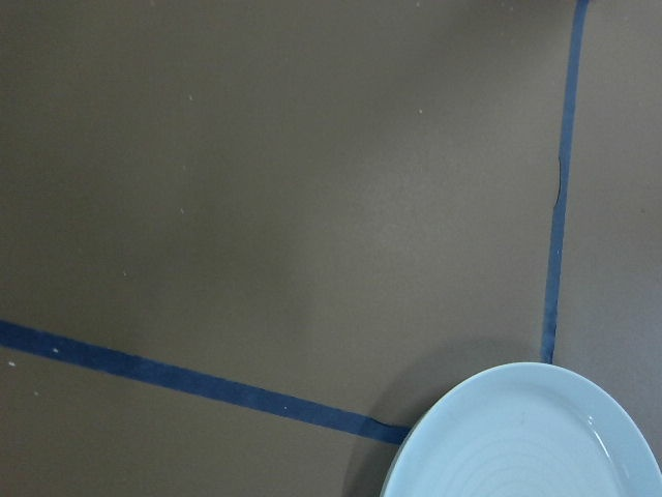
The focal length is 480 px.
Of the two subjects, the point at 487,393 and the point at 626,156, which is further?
the point at 626,156

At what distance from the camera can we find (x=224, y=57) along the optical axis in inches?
10.09

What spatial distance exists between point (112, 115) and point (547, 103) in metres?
0.275

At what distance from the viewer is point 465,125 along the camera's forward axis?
0.302m

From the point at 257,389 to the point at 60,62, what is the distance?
7.10 inches

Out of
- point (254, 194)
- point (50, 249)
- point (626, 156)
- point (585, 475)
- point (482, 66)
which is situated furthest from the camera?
point (626, 156)

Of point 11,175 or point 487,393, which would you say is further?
point 487,393

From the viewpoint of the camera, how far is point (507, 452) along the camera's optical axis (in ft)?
0.842

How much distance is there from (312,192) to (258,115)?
50mm

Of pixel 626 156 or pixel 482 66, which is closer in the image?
pixel 482 66

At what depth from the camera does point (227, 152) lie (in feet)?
0.806

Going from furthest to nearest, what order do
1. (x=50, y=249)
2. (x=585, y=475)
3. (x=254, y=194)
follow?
(x=585, y=475) > (x=254, y=194) > (x=50, y=249)

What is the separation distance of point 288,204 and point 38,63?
13.3cm

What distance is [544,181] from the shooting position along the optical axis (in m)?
0.313

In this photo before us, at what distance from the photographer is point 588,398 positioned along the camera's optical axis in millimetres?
271

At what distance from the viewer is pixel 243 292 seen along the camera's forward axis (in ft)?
0.764

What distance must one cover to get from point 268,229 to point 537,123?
0.202m

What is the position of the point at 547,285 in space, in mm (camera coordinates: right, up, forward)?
(133, -21, 296)

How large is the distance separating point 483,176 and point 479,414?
141mm

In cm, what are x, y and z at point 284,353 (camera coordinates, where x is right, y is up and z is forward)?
(-2.3, -4.9, 23.3)

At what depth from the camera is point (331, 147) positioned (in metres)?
0.266

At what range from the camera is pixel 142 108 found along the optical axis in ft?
0.773

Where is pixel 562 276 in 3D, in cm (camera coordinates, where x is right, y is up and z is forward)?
(14.4, -1.6, 30.1)
